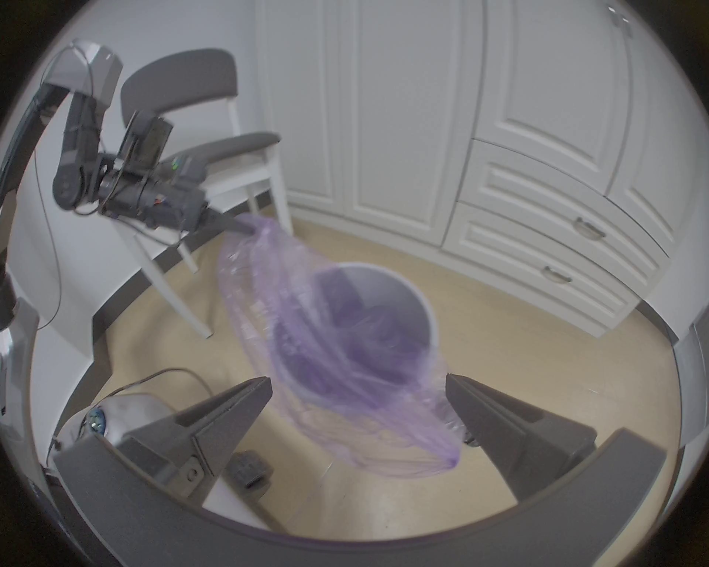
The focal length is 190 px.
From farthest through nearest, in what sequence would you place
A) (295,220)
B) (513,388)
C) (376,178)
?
(295,220) > (376,178) > (513,388)

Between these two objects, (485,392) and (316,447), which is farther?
(316,447)

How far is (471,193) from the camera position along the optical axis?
461 mm

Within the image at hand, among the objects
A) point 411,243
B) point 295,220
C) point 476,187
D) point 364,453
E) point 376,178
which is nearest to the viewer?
point 364,453

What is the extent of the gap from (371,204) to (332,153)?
23.7cm

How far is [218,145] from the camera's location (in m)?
0.257

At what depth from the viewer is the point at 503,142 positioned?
0.331m

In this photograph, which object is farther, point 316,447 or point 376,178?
point 376,178

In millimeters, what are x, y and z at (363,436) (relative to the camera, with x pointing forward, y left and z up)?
(328, -19, -310)

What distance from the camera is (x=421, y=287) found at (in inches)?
24.41

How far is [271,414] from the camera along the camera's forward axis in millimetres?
351

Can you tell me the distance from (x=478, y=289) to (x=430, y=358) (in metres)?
0.536

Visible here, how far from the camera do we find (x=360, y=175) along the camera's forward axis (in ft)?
2.002

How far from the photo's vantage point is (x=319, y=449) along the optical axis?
1.013ft

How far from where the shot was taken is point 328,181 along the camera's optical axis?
2.267 ft

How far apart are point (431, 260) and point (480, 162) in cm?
38.1

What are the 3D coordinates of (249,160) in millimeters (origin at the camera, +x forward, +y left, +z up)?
(314, 212, 248)

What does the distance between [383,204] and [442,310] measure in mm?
406

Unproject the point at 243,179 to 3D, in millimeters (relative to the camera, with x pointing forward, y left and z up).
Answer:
(326, 227, 213)

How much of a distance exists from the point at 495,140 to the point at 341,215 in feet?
2.002

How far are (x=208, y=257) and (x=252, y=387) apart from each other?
0.910 m

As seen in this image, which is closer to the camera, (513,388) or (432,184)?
(513,388)

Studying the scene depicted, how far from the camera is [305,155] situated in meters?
0.657
